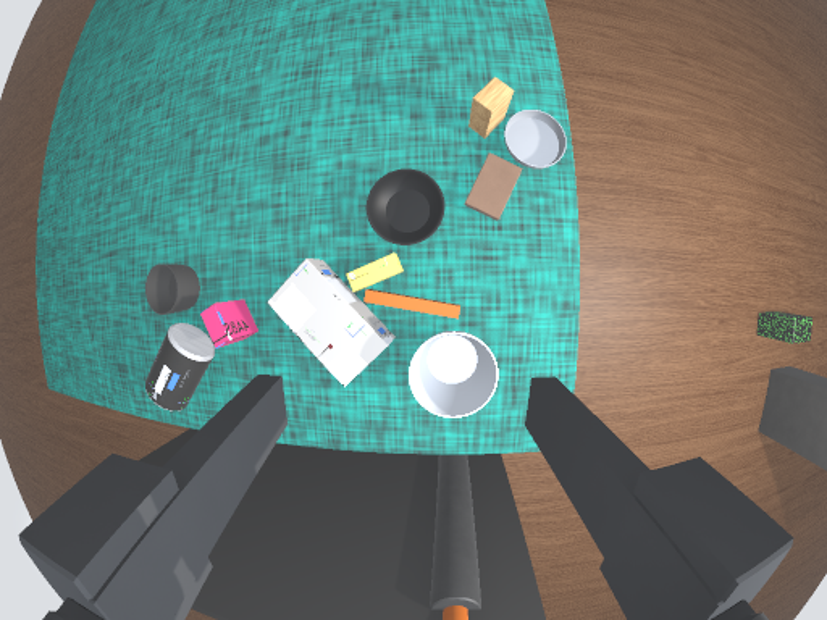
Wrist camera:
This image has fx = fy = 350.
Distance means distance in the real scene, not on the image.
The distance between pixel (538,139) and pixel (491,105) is 9.7cm.
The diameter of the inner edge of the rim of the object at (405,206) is 8.4cm.
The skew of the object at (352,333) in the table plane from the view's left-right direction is 46°.
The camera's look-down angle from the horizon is 83°.
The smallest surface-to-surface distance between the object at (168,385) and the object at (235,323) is 4.3cm.
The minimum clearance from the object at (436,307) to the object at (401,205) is 5.5cm.
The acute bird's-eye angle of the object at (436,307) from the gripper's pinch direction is 9°.
